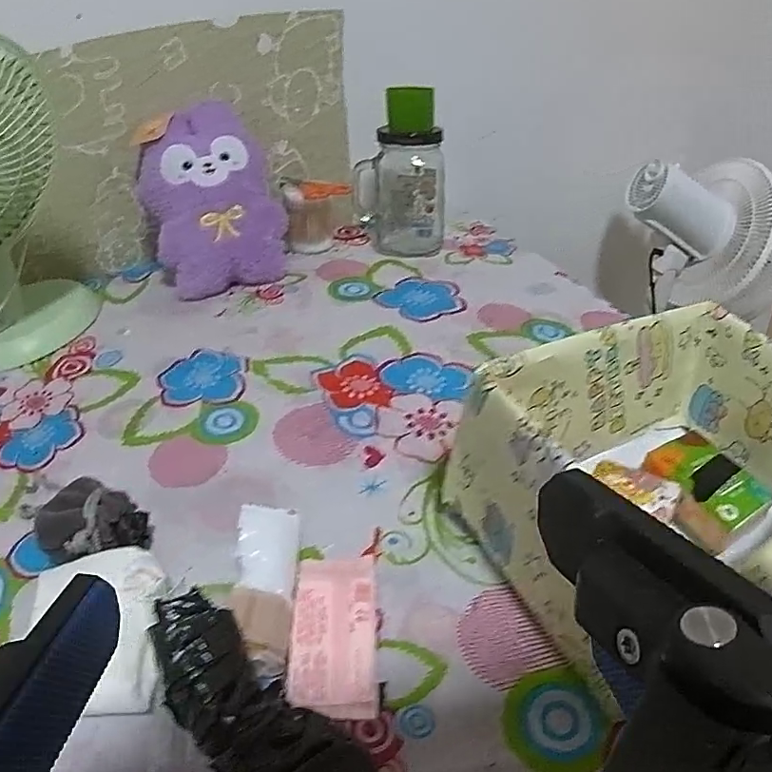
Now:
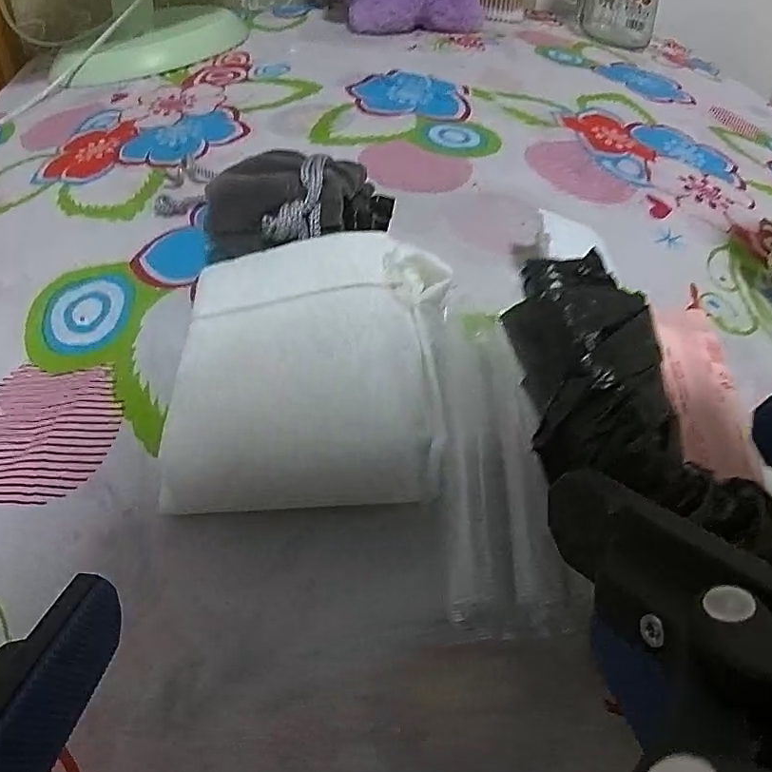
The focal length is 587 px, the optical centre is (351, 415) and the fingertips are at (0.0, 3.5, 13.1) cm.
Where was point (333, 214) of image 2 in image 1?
[106, 533]
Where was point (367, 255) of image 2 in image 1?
[116, 568]
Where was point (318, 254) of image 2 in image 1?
[92, 568]
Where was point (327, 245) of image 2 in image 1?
[98, 560]
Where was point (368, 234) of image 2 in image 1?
[123, 549]
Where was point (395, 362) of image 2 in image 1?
[122, 640]
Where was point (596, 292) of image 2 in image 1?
[189, 619]
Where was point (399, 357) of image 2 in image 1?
[124, 637]
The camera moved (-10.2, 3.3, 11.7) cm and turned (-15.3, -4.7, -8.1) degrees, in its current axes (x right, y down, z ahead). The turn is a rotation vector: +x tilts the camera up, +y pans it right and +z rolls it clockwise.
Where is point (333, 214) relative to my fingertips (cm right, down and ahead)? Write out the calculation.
In image 1: (106, 533)
Lens distortion: too large to triangulate
Depth ≈ 18.4 cm
Right of the camera ≈ -0.6 cm
Down from the camera ≈ -6.6 cm
Offset = (right, down, depth) - fingertips = (-0.6, -6.6, 18.4) - (0.0, 3.5, 13.1) = (-0.6, -10.1, 5.3) cm
Between the fingers? no
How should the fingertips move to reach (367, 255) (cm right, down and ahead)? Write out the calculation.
In image 1: (116, 568)
Lens distortion: too large to triangulate
Depth ≈ 16.6 cm
Right of the camera ≈ 0.5 cm
Down from the camera ≈ -4.7 cm
Offset = (right, down, depth) - fingertips = (0.5, -4.7, 16.6) - (0.0, 3.5, 13.1) = (0.5, -8.2, 3.5) cm
Between the fingers? no
